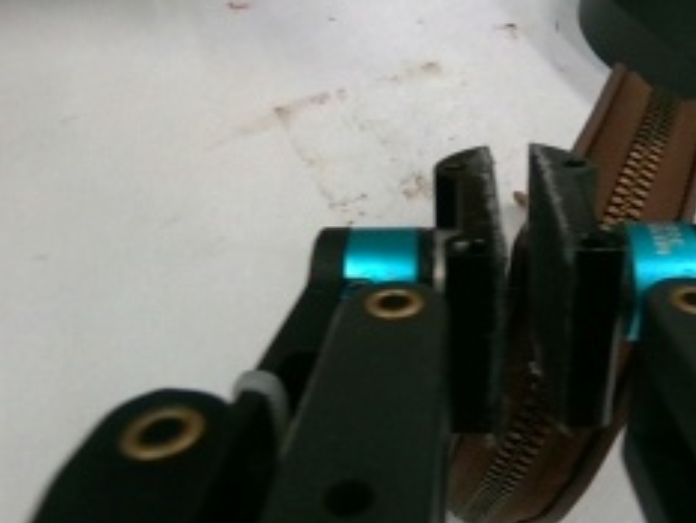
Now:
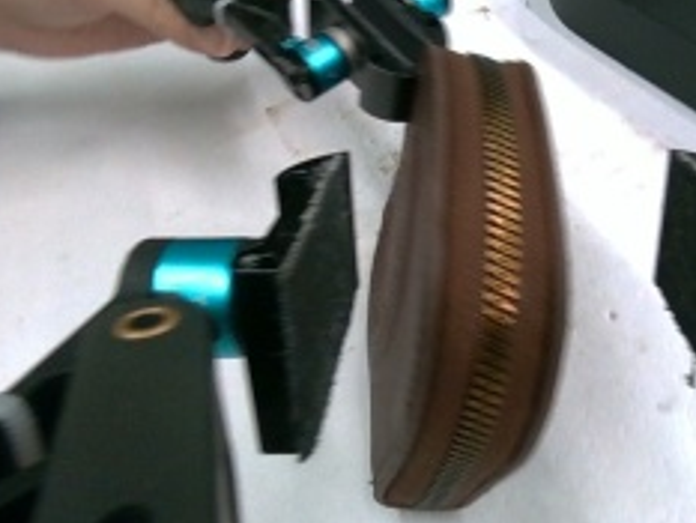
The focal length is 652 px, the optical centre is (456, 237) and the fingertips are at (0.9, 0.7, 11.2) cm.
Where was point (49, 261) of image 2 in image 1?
[23, 261]
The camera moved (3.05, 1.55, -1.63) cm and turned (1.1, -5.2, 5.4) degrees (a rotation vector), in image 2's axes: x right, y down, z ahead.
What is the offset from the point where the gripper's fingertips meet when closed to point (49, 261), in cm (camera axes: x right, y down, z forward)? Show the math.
Match in image 1: (23, 261)
Lens distortion: small
Corrected for the turn = (23, 261) rotated by (-1.1, 5.2, -5.4) degrees = (107, 308)
Disparity in x = 107 − 49 = 58 px
Pixels from centre = 107 − 456 = -349 px
Depth = (focal length × move right − pixels from centre × move ahead) / disparity = (652 × 3.05 − (-349) × (-1.63)) / 58 = (1988.6 − 568.87) / 58 = 1419.73 / 58 = 24.5 cm
Right of the camera ≈ -15.5 cm
Down from the camera ≈ 0.9 cm
From the fingertips = (right, down, depth) − fingertips = (-15.5, 0.9, 24.5) − (0.9, 0.7, 11.2) = (-16.4, 0.2, 13.3) cm
Between the fingers? no
